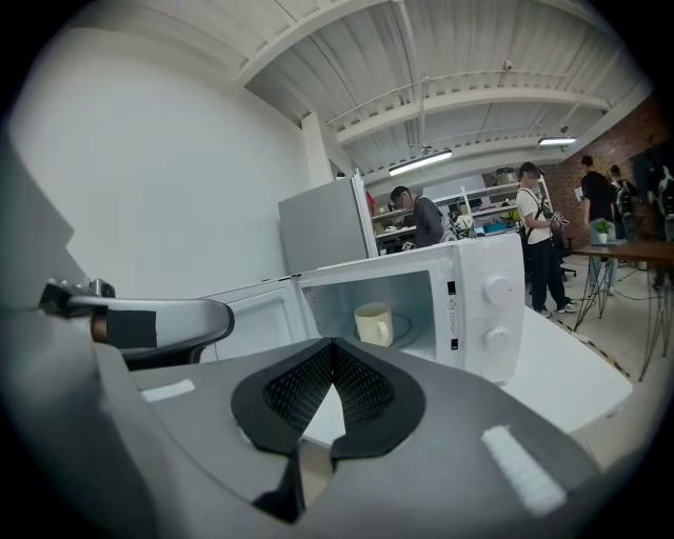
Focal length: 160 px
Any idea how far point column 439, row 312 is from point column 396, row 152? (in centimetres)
314.7 cm
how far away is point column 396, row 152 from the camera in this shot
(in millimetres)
2379 mm
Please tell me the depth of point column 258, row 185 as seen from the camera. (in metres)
0.897 m
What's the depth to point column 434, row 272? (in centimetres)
22.5 cm
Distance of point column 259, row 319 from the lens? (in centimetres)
27.6 cm
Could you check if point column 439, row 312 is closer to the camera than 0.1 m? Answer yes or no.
No
